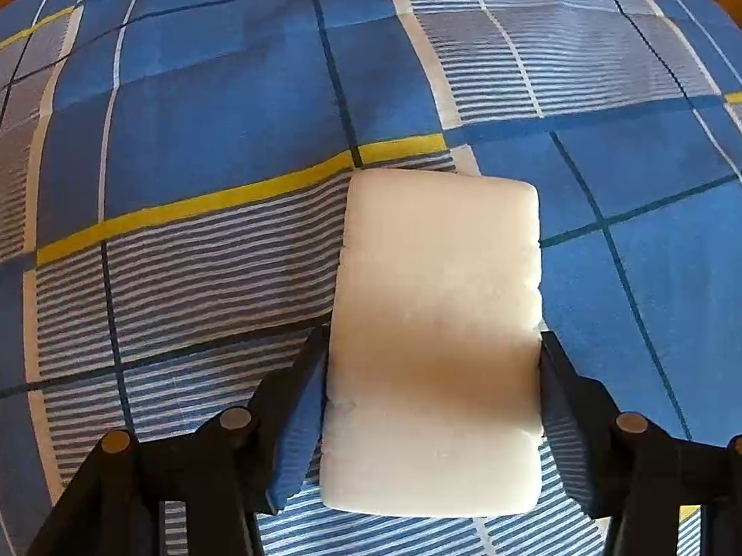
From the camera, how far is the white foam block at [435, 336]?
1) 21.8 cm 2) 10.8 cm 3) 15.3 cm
2)
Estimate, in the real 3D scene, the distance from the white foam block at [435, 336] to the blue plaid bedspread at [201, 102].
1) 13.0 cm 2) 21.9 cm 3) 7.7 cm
1)
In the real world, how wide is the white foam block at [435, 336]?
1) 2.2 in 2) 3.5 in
1)
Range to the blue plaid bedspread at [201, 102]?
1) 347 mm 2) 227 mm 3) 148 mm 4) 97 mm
3)
